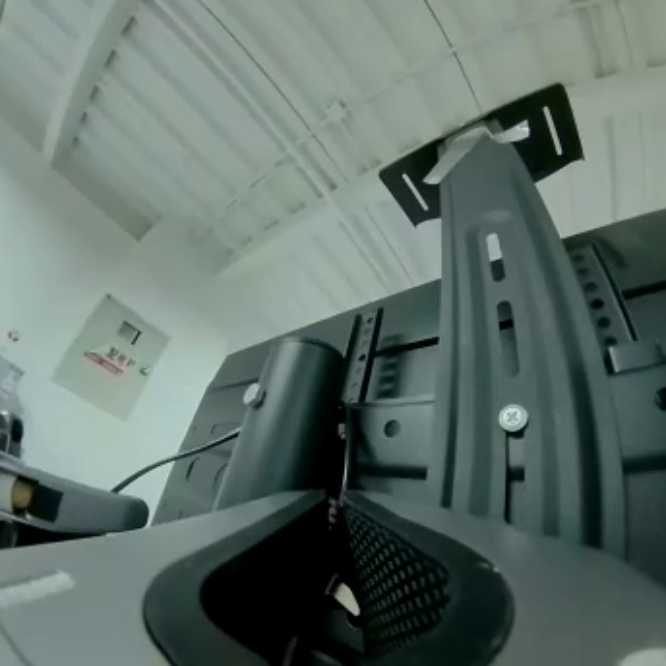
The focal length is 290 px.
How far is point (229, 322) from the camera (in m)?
2.147
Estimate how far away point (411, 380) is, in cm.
26.6
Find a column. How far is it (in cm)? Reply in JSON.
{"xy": [283, 424], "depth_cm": 14.1}
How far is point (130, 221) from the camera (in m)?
1.763
